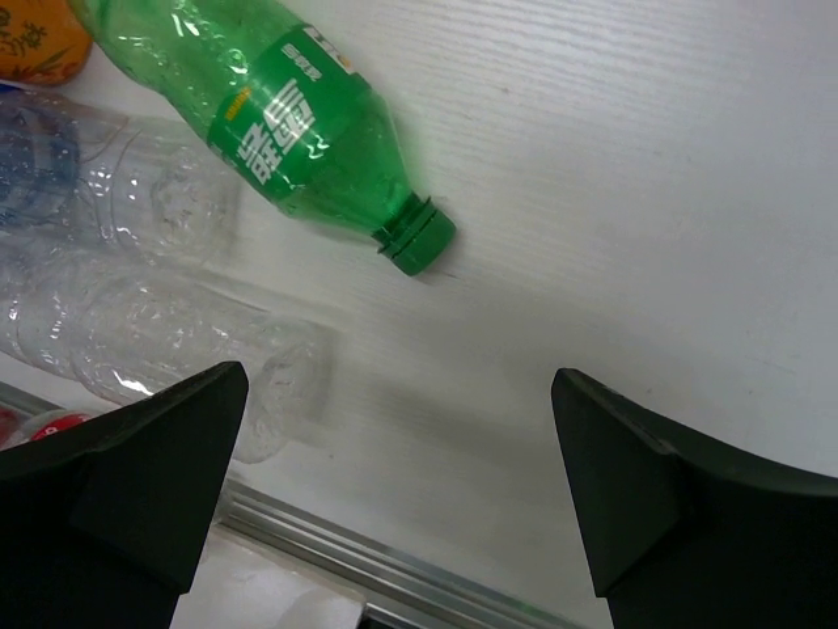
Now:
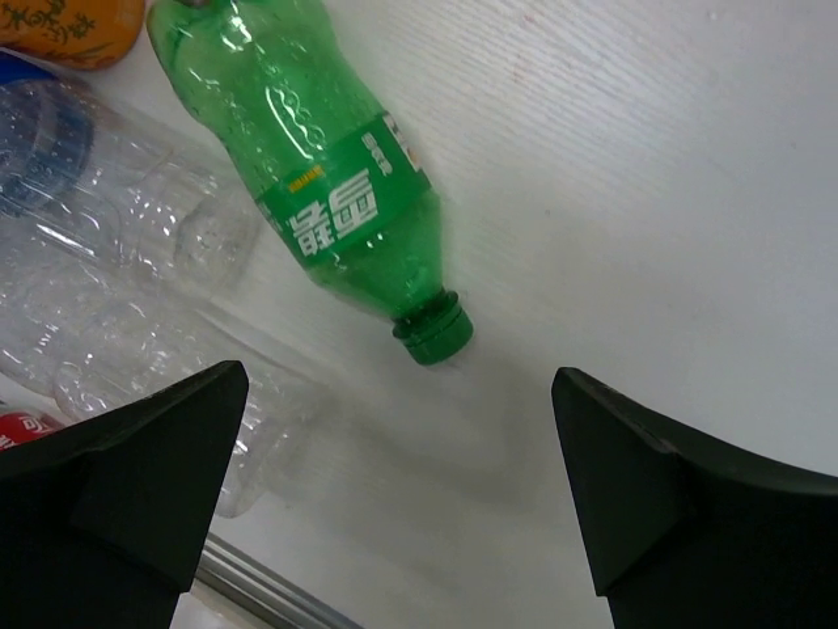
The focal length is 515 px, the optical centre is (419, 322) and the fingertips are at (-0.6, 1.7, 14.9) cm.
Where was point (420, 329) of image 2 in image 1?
[397, 235]
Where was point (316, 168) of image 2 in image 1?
[244, 89]
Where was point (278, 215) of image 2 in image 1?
[228, 151]
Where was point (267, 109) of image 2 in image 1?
[185, 44]
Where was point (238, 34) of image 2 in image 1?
out of view
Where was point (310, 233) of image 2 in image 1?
[259, 158]
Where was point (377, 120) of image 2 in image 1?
[296, 31]
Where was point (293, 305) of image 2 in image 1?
[284, 254]
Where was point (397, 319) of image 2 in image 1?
[374, 231]
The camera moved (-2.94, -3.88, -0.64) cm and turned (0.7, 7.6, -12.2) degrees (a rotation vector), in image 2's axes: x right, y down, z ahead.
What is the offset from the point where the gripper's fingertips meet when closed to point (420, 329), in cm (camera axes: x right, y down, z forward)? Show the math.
In image 1: (397, 235)
Lens distortion: small
Corrected for the turn = (397, 235) rotated by (-0.7, -7.6, 12.2) degrees = (347, 230)
Shift in y = 230 - 329 = -99 px
Pixels from centre = 230 - 322 = -92 px
Depth = (focal length * move down - pixels from centre * move ahead) / shift = (515 * (-3.88) - (-92) * (-0.64)) / (-99) = (-1998.2 - 58.88) / (-99) = -2057.08 / (-99) = 20.8 cm
Right of the camera = (x - centre x) * depth / focal length = (420 - 419) * 20.8 / 515 = 0.0 cm
Down from the camera = (y - centre y) * depth / focal length = (329 - 322) * 20.8 / 515 = 0.3 cm
From the fingertips = (right, down, depth) - fingertips = (0.0, 0.3, 20.8) - (-0.6, 1.7, 14.9) = (0.6, -1.4, 5.9) cm
Between the fingers? no
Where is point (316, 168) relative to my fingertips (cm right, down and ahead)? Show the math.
In image 1: (244, 89)
Lens distortion: small
Corrected for the turn = (244, 89) rotated by (-0.7, -7.6, 12.2) degrees = (222, 45)
Shift in y = 45 - 168 = -123 px
Pixels from centre = 45 - 322 = -277 px
Depth = (focal length * move down - pixels from centre * move ahead) / shift = (515 * (-3.88) - (-277) * (-0.64)) / (-123) = (-1998.2 - 177.28) / (-123) = -2175.48 / (-123) = 17.7 cm
Right of the camera = (x - centre x) * depth / focal length = (316 - 419) * 17.7 / 515 = -3.5 cm
Down from the camera = (y - centre y) * depth / focal length = (168 - 322) * 17.7 / 515 = -5.3 cm
From the fingertips = (right, down, depth) - fingertips = (-3.5, -5.3, 17.7) - (-0.6, 1.7, 14.9) = (-2.9, -7.0, 2.8) cm
Between the fingers? no
